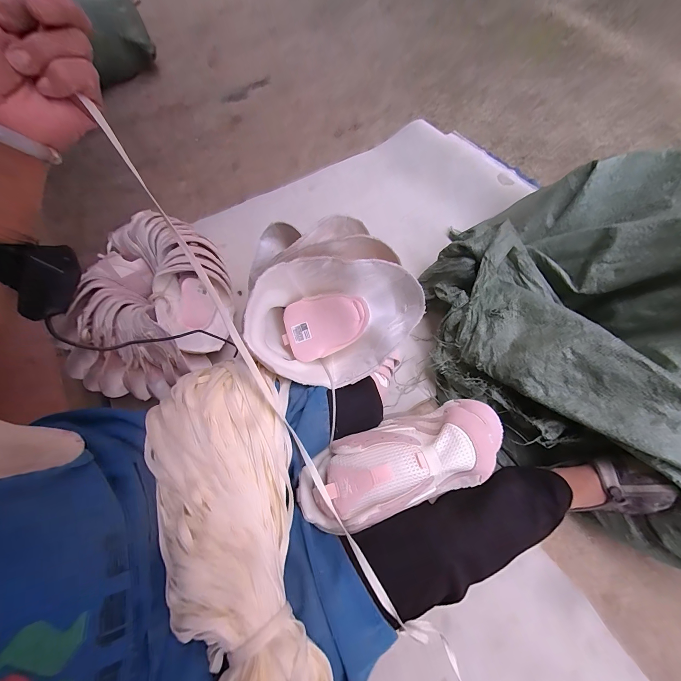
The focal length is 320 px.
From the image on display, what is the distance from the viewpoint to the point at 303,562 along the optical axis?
1.105 feet

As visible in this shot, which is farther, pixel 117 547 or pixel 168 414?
pixel 168 414

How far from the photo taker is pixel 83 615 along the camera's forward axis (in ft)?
0.714

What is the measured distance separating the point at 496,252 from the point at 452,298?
133 millimetres

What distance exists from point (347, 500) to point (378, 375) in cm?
33.0

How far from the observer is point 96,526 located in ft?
0.809

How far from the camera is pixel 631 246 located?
605 millimetres

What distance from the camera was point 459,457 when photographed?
34.7 centimetres

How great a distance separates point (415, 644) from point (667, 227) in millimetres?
885

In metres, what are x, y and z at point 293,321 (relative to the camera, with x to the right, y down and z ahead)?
(-0.067, -0.027, 0.448)

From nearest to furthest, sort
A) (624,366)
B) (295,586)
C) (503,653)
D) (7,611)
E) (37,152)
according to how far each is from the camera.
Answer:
1. (7,611)
2. (37,152)
3. (295,586)
4. (624,366)
5. (503,653)

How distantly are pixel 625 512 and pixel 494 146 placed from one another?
1.039 meters

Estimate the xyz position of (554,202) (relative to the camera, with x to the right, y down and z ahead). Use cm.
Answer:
(47.7, -30.6, 70.3)

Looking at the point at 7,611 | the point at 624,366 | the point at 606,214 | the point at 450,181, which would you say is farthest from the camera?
the point at 450,181

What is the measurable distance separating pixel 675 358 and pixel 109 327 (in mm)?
1082

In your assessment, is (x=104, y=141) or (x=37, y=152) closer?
(x=37, y=152)

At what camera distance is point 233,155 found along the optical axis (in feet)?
3.437

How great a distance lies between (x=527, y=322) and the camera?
60.2cm

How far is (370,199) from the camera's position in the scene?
0.954 metres

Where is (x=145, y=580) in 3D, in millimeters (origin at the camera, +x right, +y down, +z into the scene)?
(-167, 205, 271)

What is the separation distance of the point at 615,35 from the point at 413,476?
6.095 ft

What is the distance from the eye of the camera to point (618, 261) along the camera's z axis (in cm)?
61.3
